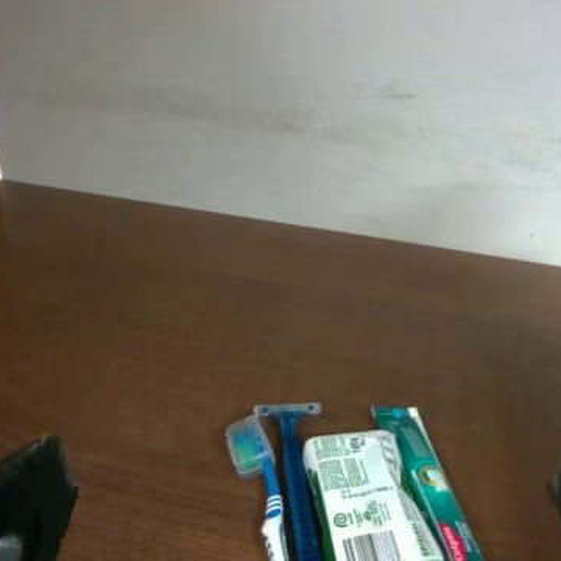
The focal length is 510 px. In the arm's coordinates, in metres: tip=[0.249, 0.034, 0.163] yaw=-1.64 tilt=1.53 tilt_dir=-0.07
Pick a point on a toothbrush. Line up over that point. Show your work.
Toothbrush: at (250, 449)
Where the gripper would land: below the picture
Gap right in the picture ≈ -0.025 m
Gap up in the picture ≈ 0.157 m
Picture right, in the arm's axes = (cos(yaw), sin(yaw)) = (cos(-1.64), sin(-1.64)) = (-0.069, -0.998)
Picture up, in the arm's axes = (-sin(yaw), cos(yaw)) = (0.998, -0.069)
Move = gap right * picture right + gap up * picture up = -0.025 * (-0.069, -0.998) + 0.157 * (0.998, -0.069) = (0.158, 0.014) m
Target = tip + move = (0.249, 0.034) + (0.158, 0.014) = (0.407, 0.048) m
Length of the move = sqrt(0.158^2 + 0.014^2) = 0.159 m
Lined up before moving (within 0.02 m)? 0.159 >= 0.02, so no
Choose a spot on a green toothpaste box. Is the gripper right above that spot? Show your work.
Green toothpaste box: at (423, 480)
Where the gripper would land: below the picture
Gap right in the picture ≈ 0.078 m
Gap up in the picture ≈ 0.136 m
Picture right, in the arm's axes = (cos(yaw), sin(yaw)) = (cos(-1.64), sin(-1.64)) = (-0.069, -0.998)
Picture up, in the arm's axes = (-sin(yaw), cos(yaw)) = (0.998, -0.069)
Move = gap right * picture right + gap up * picture up = 0.078 * (-0.069, -0.998) + 0.136 * (0.998, -0.069) = (0.130, -0.087) m
Target = tip + move = (0.249, 0.034) + (0.130, -0.087) = (0.379, -0.053) m
Length of the move = sqrt(0.130^2 + (-0.087)^2) = 0.156 m
Lined up (within 0.02 m)? 0.156 >= 0.02, so no
